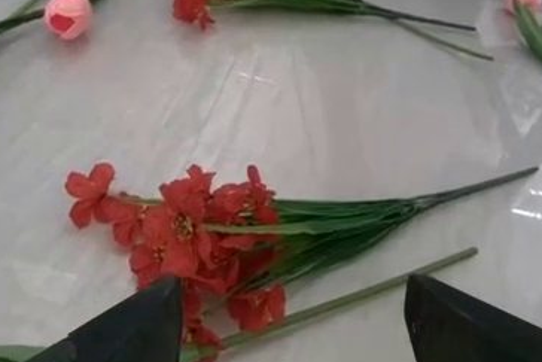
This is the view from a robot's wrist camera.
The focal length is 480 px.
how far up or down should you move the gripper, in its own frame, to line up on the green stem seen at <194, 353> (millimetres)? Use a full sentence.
In the tool frame, the up-or-down offset from the tool line to the green stem seen at <194, 353> is 71 millimetres down.
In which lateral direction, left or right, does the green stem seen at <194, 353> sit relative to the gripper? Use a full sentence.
The side of the gripper that the green stem seen at <194, 353> is on is the left.
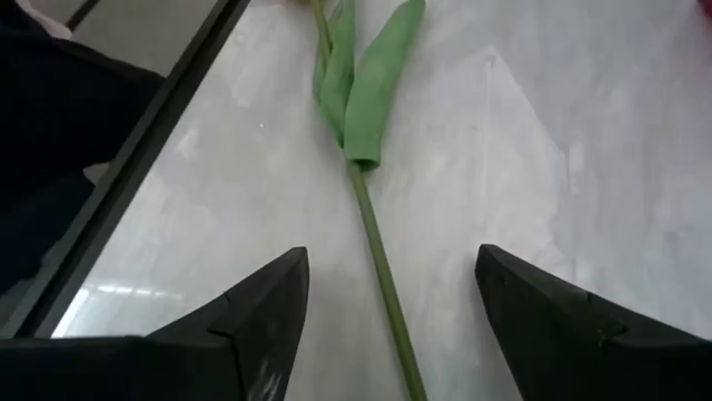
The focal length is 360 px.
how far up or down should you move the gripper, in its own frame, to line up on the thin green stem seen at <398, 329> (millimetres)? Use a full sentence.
In the tool frame, the up-or-down offset from the tool line to the thin green stem seen at <398, 329> is 18 millimetres down.
